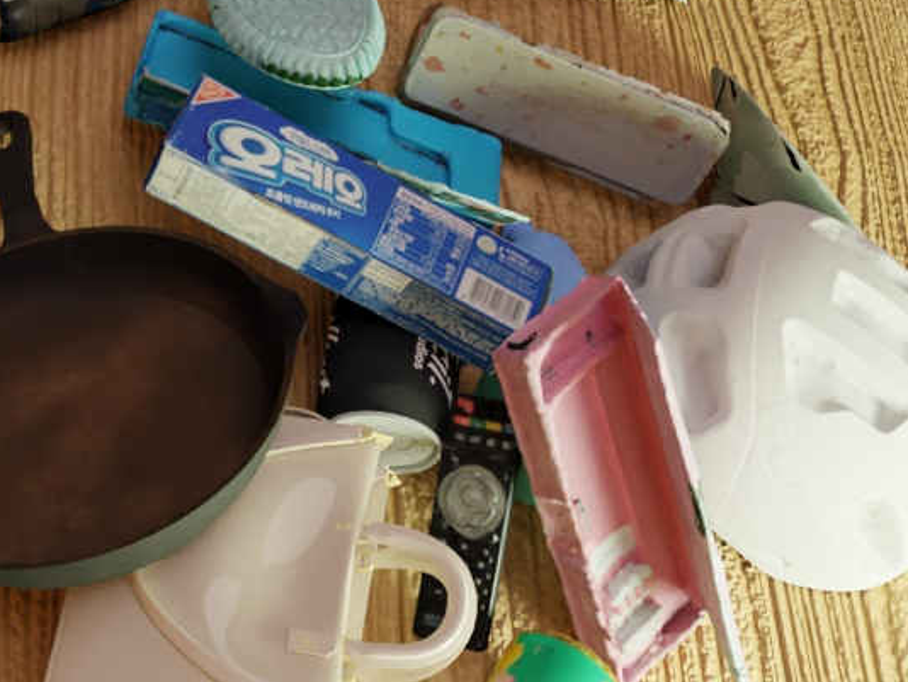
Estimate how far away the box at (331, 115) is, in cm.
96.3
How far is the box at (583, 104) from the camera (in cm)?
107.3
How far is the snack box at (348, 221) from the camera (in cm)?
86.2
